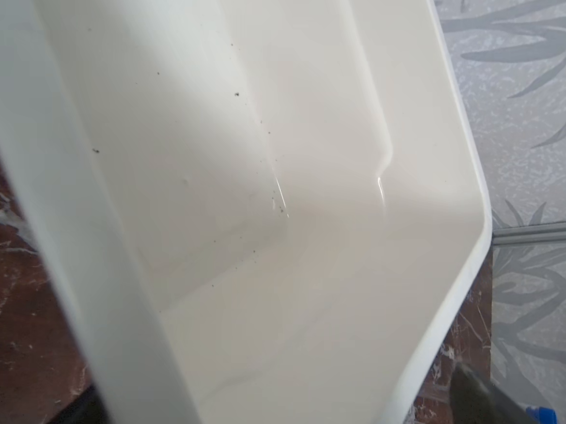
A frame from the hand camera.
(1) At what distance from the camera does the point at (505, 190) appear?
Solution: Approximately 713 millimeters.
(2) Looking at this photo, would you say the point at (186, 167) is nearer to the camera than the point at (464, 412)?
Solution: No.
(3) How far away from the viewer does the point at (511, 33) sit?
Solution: Approximately 474 millimeters.
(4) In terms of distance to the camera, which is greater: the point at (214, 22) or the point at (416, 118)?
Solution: The point at (214, 22).
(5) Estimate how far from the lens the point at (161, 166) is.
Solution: Approximately 247 millimeters.
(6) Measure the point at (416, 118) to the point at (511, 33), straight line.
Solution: Approximately 398 millimeters.
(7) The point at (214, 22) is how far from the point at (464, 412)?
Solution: Approximately 320 millimeters.
